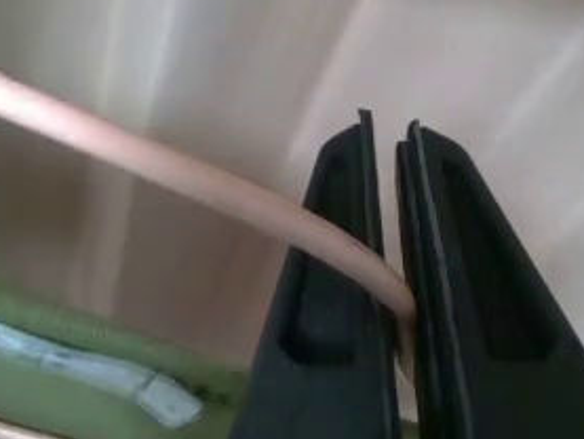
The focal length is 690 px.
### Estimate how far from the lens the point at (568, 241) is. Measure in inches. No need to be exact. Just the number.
18

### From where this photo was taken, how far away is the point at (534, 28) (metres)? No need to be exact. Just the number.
0.34

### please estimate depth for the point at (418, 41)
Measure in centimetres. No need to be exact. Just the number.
36

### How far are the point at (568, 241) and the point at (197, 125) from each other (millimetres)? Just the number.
260

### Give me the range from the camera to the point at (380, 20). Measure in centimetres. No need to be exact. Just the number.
36

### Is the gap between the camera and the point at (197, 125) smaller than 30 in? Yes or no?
Yes

